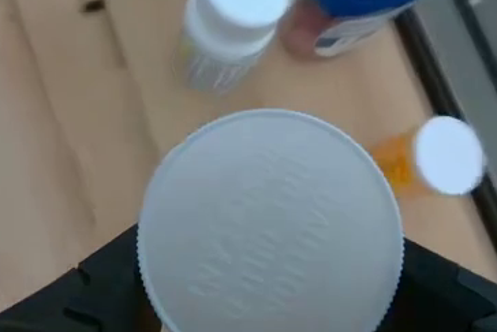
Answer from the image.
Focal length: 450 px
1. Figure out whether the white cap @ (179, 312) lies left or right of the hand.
left
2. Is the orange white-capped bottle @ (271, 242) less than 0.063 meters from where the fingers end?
yes
